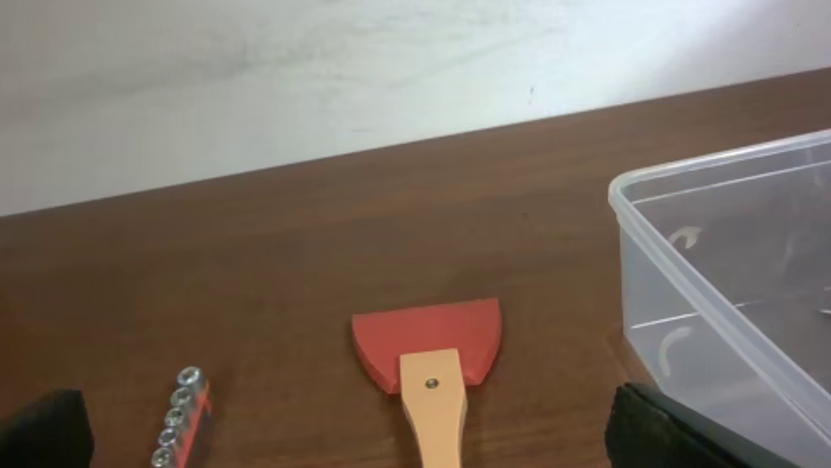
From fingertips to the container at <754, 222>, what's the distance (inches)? The container at <754, 222> is 11.6 inches away.
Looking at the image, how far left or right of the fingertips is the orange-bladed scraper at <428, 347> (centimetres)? Approximately 4.6 centimetres right.
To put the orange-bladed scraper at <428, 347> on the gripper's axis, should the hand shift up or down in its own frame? Go down.
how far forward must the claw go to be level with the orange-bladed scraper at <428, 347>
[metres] 0.192 metres or so.
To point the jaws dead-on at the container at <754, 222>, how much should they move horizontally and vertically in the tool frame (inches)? Shift 8.5 inches right and 2.2 inches down.
